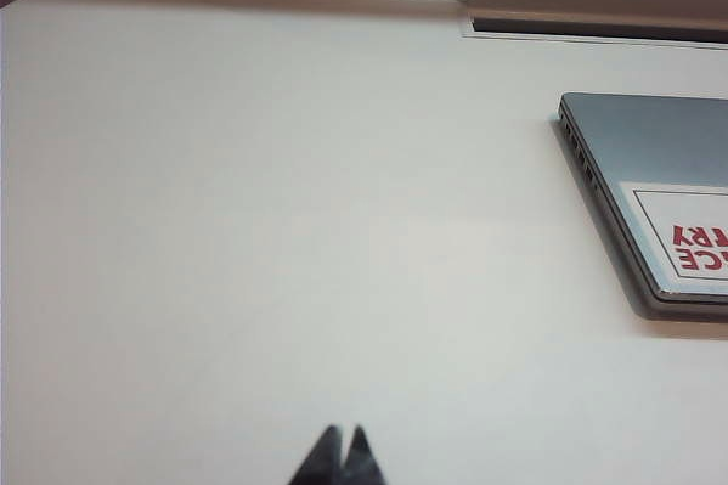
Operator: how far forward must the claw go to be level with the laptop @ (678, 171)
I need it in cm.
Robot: Something like 27.8cm.
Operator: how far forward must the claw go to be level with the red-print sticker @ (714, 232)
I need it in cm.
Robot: Something like 21.5cm.
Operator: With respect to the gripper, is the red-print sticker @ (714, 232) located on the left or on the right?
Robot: Should be right.
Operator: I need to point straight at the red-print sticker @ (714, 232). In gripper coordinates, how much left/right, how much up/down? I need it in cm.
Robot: It's 18.8cm to the right and 7.8cm down.
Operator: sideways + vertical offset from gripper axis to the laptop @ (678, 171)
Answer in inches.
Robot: Move the gripper 7.6in to the right and 2.6in down.
